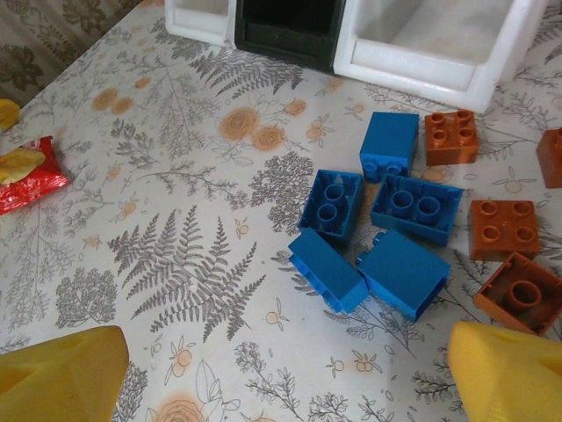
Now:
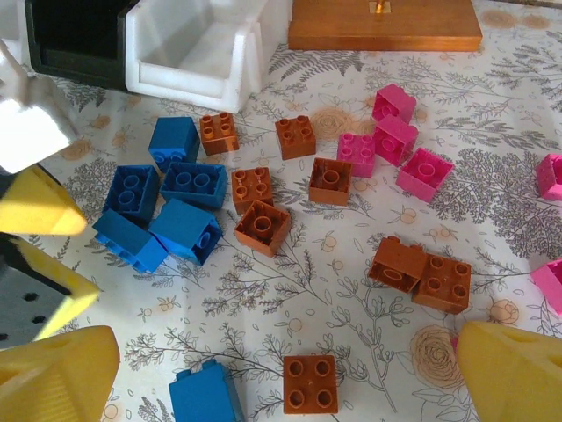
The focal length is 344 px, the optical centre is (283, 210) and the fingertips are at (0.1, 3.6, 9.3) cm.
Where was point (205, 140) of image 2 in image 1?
[433, 147]
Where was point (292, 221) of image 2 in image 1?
out of view
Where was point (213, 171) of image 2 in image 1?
[445, 195]
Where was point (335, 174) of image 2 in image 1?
out of view
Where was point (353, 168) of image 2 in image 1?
out of view
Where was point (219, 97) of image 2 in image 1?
[462, 88]
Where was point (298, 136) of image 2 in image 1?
out of view
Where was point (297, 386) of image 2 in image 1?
out of view
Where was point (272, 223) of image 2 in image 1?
[545, 297]
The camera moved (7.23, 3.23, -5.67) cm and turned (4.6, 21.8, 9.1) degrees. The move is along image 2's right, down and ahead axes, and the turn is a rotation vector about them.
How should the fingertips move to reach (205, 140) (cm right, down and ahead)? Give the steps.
Same point in image 1: (433, 147)
Lens distortion: small
Without the rotation = (433, 147) rotated by (-4.6, -21.8, -9.1) degrees = (285, 168)
Parallax in x = 285 − 205 = 80 px
Pixels from centre = 285 − 283 = 2 px
Depth = (focal length × move right − pixels from centre × move ahead) / parallax = (344 × 7.23 − 2 × (-5.67)) / 80 = (2487.12 − (-11.34)) / 80 = 2498.46 / 80 = 31.2 cm
Right of the camera = (x − centre x) × depth / focal length = (205 − 283) × 31.2 / 344 = -7.1 cm
Down from the camera = (y − centre y) × depth / focal length = (140 − 210) × 31.2 / 344 = -6.3 cm
From the fingertips = (right, down, depth) − fingertips = (-7.1, -6.3, 31.2) − (0.1, 3.6, 9.3) = (-7.2, -9.9, 21.9) cm
If I closed now, would that point be between the fingertips? no
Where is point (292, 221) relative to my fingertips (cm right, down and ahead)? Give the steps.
Same point in image 1: out of view, so can't triangulate
Depth ≈ 28.2 cm
Right of the camera = (x − centre x) × depth / focal length = (292 − 283) × 28.2 / 344 = 0.7 cm
Down from the camera = (y − centre y) × depth / focal length = (221 − 210) × 28.2 / 344 = 0.9 cm
From the fingertips = (right, down, depth) − fingertips = (0.7, 0.9, 28.2) − (0.1, 3.6, 9.3) = (0.6, -2.7, 18.9) cm
If I closed now, would that point be between the fingertips? no
